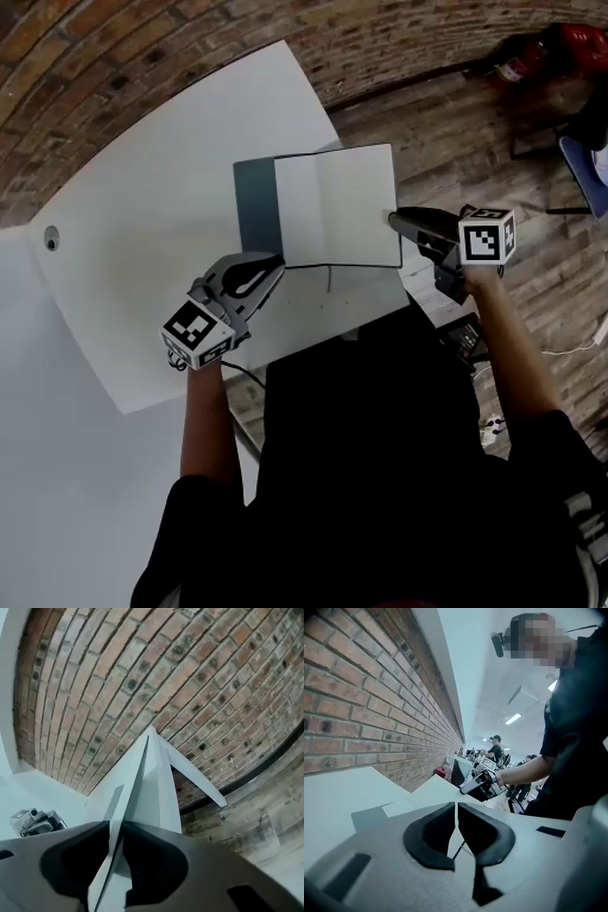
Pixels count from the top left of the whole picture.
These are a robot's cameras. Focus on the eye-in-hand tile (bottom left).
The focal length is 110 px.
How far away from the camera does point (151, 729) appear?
1.389 feet

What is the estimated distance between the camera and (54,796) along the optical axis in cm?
61.6

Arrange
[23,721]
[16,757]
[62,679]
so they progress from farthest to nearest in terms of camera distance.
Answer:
[16,757] → [23,721] → [62,679]

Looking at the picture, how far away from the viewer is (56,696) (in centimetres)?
32.8

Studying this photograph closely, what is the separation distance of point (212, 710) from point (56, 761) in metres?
0.91

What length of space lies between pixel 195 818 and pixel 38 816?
0.99 metres

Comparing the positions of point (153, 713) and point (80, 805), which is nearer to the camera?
point (153, 713)

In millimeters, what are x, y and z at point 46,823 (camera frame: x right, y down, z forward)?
(-218, 141, 143)

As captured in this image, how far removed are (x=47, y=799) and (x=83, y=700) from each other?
0.79 metres

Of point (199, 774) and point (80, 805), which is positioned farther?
point (80, 805)

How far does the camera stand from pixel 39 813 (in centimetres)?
18.3

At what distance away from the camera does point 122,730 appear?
471 mm

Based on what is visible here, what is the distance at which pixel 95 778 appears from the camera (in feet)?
2.17

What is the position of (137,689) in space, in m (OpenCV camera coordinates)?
(-0.042, -0.259, 0.374)

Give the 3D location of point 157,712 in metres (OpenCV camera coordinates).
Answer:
(0.027, -0.187, 0.433)

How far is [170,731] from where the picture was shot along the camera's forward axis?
0.49m

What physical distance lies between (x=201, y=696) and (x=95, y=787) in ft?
2.62

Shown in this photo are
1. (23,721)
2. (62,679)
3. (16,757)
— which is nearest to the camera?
(62,679)

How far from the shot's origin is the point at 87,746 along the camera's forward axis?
504 millimetres

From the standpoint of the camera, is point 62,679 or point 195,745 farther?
point 195,745

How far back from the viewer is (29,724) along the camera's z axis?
1.202ft

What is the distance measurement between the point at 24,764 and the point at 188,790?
130.3 cm

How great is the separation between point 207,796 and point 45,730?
1.13 meters
